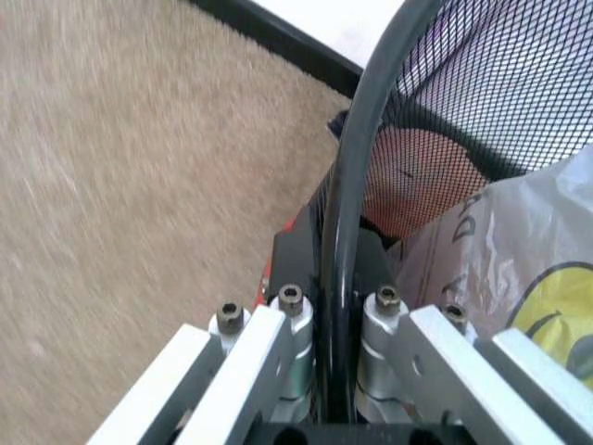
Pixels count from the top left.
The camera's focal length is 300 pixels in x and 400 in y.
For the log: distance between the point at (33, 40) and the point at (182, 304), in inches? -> I'd say 11.6 inches.
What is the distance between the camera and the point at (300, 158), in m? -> Approximately 0.423 metres.
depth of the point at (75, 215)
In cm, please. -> The camera is 34.1 centimetres from the point at (75, 215).
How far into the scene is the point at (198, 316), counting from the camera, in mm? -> Around 362 millimetres.
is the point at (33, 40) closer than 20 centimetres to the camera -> no
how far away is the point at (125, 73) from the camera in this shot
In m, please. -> 0.375 metres, roughly.
